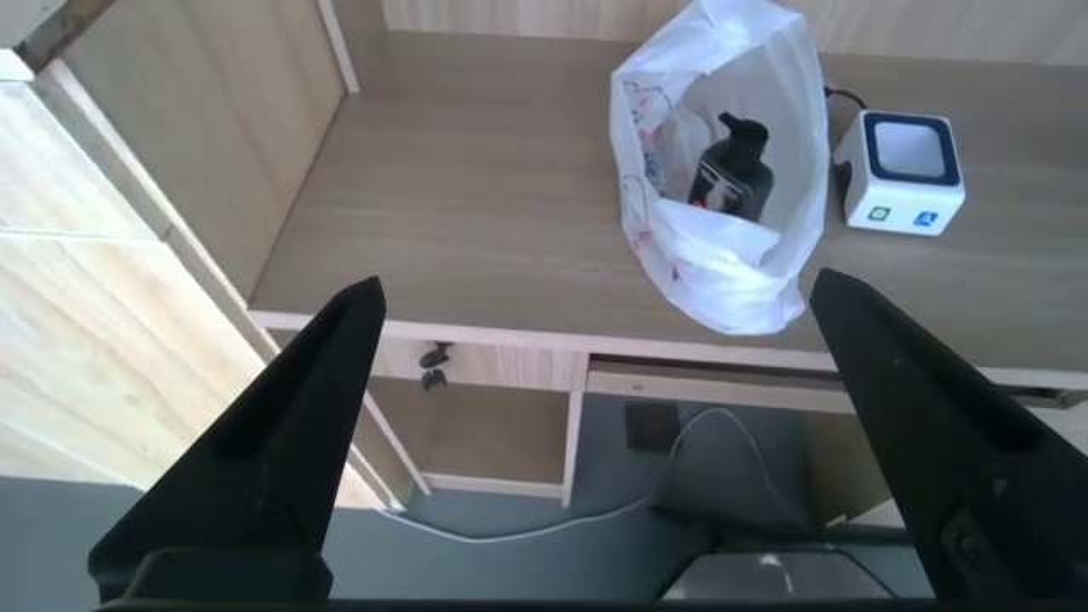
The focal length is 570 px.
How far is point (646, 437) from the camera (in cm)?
121.1
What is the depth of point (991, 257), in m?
0.569
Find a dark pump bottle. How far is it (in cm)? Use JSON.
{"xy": [735, 179], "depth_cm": 48.8}
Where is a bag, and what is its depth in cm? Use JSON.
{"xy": [726, 60], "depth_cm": 63.5}
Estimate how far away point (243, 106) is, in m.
0.502
